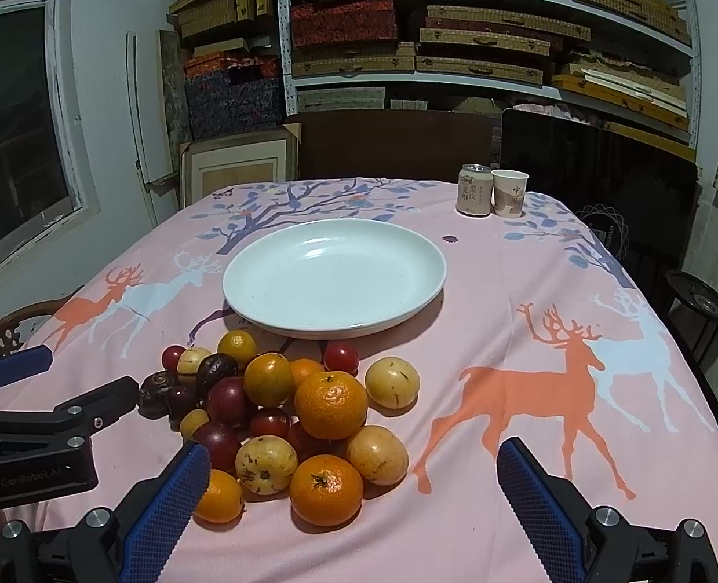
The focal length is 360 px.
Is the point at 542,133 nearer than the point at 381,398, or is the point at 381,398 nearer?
the point at 381,398

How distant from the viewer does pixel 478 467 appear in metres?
0.216

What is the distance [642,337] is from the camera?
0.312 meters

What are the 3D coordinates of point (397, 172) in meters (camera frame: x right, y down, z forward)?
(0.164, -0.518, 1.486)

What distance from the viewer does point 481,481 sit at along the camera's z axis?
20.6 cm

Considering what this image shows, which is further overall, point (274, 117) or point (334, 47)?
point (274, 117)

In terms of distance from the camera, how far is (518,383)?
28.3cm

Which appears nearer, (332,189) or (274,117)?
(332,189)

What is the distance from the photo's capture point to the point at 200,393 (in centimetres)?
26.2

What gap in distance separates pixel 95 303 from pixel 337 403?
445 millimetres

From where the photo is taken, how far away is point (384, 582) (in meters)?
0.148

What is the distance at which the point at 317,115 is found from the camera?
145.4 centimetres

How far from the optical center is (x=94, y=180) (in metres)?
1.180

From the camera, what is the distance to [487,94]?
1329mm

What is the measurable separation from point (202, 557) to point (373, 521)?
11.1 cm

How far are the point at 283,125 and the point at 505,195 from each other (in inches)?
47.40

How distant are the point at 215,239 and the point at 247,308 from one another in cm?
28.1

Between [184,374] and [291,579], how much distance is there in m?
0.186

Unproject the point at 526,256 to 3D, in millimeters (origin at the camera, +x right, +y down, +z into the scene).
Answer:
(246, -58, 488)

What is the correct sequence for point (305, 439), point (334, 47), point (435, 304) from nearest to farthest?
point (305, 439) < point (435, 304) < point (334, 47)

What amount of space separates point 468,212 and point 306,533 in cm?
59.5

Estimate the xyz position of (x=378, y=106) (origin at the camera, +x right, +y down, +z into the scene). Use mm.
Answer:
(86, -822, 1424)

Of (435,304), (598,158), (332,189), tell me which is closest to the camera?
(435,304)
